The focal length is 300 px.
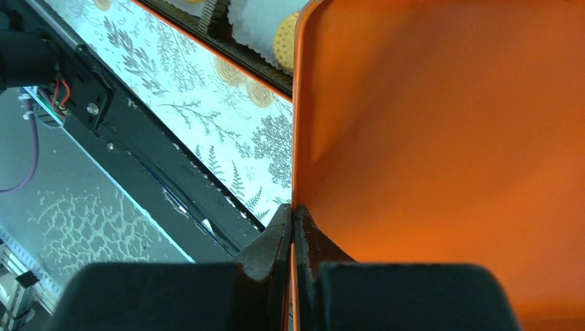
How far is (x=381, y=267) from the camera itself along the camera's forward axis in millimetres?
33

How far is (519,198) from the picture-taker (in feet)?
0.525

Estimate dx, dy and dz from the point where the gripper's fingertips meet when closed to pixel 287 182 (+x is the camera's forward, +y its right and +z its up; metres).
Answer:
(0.168, -0.008, 0.004)

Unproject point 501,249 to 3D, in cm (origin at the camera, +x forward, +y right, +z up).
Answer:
(17.3, 12.1, -4.8)

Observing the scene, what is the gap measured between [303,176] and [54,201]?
1.736 ft

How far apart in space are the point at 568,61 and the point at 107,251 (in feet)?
1.877

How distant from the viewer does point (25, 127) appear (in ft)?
1.457

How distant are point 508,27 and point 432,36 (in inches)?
1.27

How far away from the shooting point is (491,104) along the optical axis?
0.448 feet

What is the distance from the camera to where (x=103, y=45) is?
0.346 meters

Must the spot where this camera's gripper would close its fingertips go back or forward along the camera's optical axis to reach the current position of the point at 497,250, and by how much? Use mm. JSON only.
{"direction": "forward", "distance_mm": 24}

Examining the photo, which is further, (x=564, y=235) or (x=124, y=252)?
(x=124, y=252)

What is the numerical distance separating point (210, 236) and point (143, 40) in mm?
242

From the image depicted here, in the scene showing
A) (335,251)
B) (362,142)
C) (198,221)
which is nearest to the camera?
(335,251)

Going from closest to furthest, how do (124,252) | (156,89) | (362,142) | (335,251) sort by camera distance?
(335,251)
(362,142)
(156,89)
(124,252)

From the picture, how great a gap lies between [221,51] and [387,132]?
16.8 centimetres

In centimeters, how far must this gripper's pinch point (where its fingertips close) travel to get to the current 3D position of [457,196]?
8.8

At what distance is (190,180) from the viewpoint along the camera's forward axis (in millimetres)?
364

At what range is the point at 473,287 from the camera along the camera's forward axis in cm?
3.1

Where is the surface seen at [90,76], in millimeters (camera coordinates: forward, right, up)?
(355, -247, 112)

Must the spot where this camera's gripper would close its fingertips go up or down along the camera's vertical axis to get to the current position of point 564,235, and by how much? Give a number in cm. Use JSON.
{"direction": "down", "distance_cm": 2.0}

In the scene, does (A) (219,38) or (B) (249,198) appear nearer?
(A) (219,38)

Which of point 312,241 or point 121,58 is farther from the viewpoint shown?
point 121,58

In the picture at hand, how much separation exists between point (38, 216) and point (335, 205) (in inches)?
23.56

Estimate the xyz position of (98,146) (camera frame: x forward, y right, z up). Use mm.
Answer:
(399, -265, 30)

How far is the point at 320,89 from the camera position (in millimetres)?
125

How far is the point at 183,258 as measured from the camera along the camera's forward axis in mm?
412
